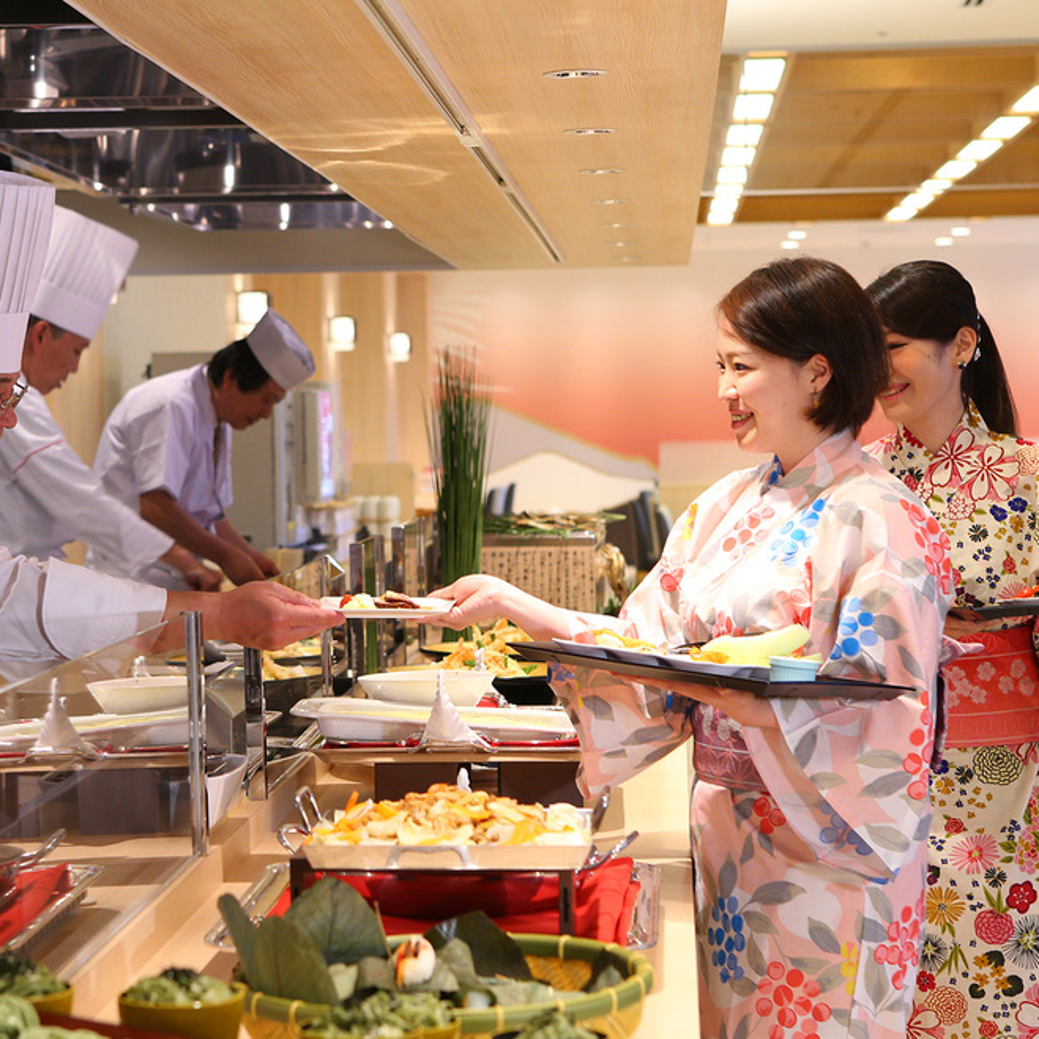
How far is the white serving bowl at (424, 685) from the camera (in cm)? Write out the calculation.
Opposite edges: (360, 685), (492, 687)
Physical span ≈ 22.2 cm
Apparent span = √((492 − 360)² + (687 − 685)²) = 132 px
Focal length ≈ 1500 px
Depth = focal length × physical span ÷ apparent span = 1500 × 22.2 ÷ 132 = 252.3 cm
